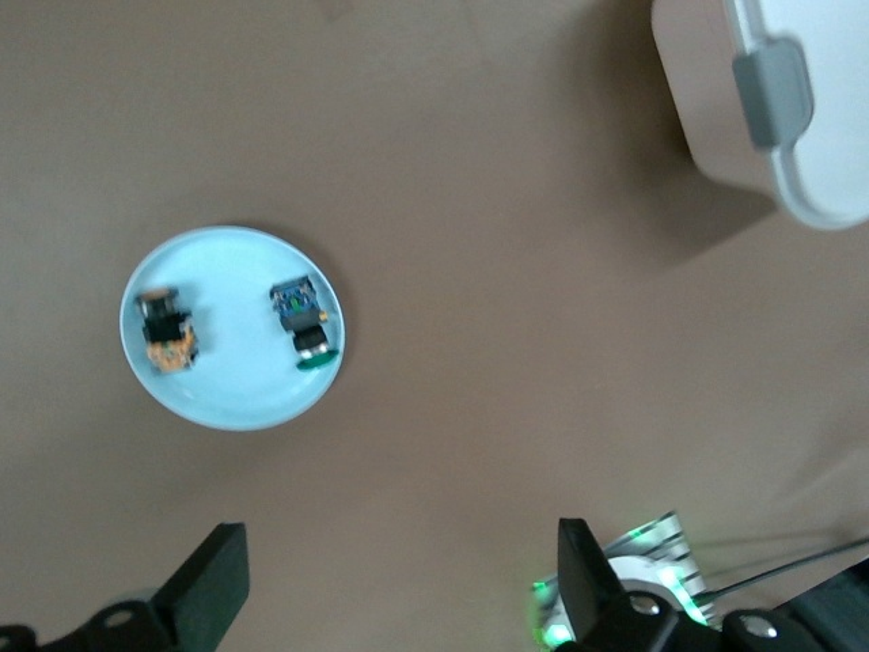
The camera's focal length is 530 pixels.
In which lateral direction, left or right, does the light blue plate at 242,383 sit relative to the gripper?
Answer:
The light blue plate at 242,383? left.
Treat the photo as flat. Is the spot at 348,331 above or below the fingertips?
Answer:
In the photo, the spot at 348,331 is above the fingertips.
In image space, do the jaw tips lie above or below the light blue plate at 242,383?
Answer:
In the picture, the jaw tips are below the light blue plate at 242,383.
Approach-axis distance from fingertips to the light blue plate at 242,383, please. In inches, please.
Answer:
12.5 in along the approach axis.
